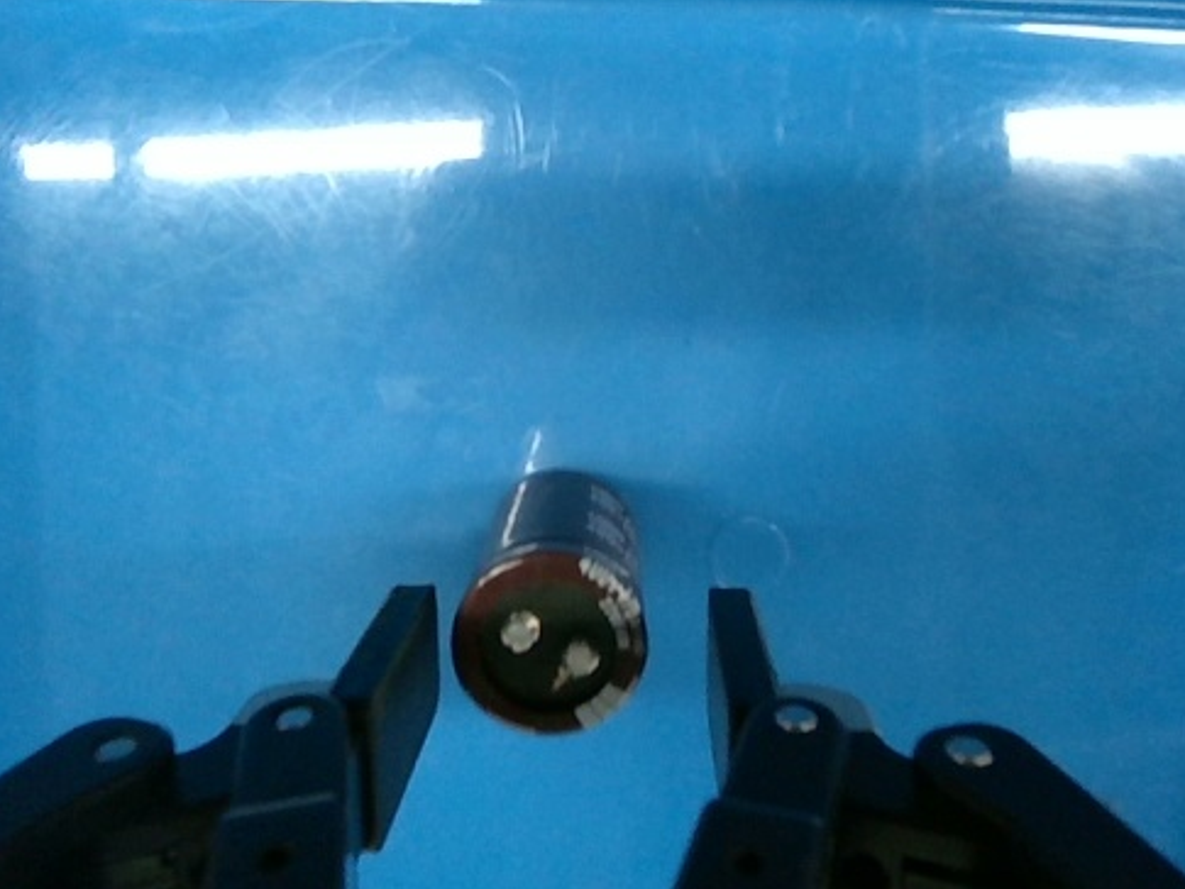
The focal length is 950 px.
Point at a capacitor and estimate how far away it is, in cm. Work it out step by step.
Location: (553, 602)
Opposite edges: (485, 568), (647, 647)
Size in pixels = sqrt((647 - 485)**2 + (647 - 568)**2) = 180 px
True size ~ 2.7 cm
Distance from the camera = focal length * true size / size in pixels = 950 * 2.7 / 180 = 14.2 cm
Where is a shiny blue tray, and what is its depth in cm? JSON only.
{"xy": [133, 330], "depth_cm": 18.4}
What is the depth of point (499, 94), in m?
0.180
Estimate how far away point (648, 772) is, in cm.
19.9
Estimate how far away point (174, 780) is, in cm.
11.0
